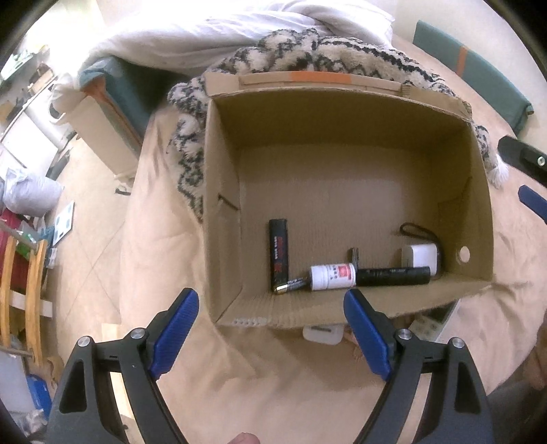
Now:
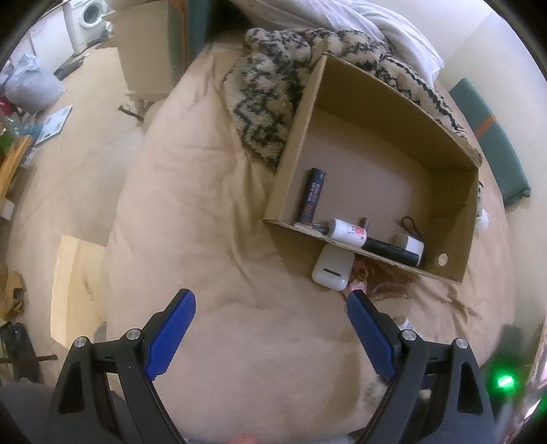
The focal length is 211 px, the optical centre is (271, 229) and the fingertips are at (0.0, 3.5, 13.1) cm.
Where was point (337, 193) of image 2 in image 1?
[311, 234]
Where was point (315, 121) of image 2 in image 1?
[257, 162]
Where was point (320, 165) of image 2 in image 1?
[279, 211]
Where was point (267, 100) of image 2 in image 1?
[199, 166]
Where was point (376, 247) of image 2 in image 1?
[372, 279]
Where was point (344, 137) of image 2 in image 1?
[296, 164]
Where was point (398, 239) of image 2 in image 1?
[403, 253]
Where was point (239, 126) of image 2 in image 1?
[187, 203]
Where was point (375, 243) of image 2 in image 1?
[370, 275]
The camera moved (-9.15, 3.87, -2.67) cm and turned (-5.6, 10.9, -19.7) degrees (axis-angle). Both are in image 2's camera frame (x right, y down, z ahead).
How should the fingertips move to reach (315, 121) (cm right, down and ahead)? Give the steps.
Same point in image 1: (257, 162)
Lens distortion: large, but it has little effect on this depth
Corrected for the turn = (257, 162) rotated by (5.6, -10.9, 19.7) degrees = (244, 129)
Parallax in x = 244 - 315 = -71 px
Pixels from centre = 244 - 271 = -27 px
Depth = (focal length * move right - pixels from centre * move ahead) / parallax = (211 * (-9.15) - (-27) * (-2.67)) / (-71) = (-1930.65 - 72.09) / (-71) = -2002.74 / (-71) = 28.2 cm
Right of the camera ≈ 6.5 cm
Down from the camera ≈ -16.3 cm
From the fingertips = (right, down, depth) - fingertips = (6.5, -16.3, 28.2) - (0.0, 3.5, 13.1) = (6.5, -19.8, 15.1) cm
Would closing now pinch that exact spot? no
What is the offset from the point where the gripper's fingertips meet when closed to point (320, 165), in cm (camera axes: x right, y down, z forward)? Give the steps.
Same point in image 1: (279, 211)
Lens distortion: small
Corrected for the turn = (279, 211) rotated by (5.6, -10.9, 19.7) degrees = (249, 187)
Parallax in x = 249 - 320 = -71 px
Pixels from centre = 249 - 271 = -22 px
Depth = (focal length * move right - pixels from centre * move ahead) / parallax = (211 * (-9.15) - (-22) * (-2.67)) / (-71) = (-1930.65 - 58.74) / (-71) = -1989.39 / (-71) = 28.0 cm
Right of the camera ≈ 6.7 cm
Down from the camera ≈ -9.1 cm
From the fingertips = (right, down, depth) - fingertips = (6.7, -9.1, 28.0) - (0.0, 3.5, 13.1) = (6.7, -12.6, 14.9) cm
Would closing now pinch that exact spot? no
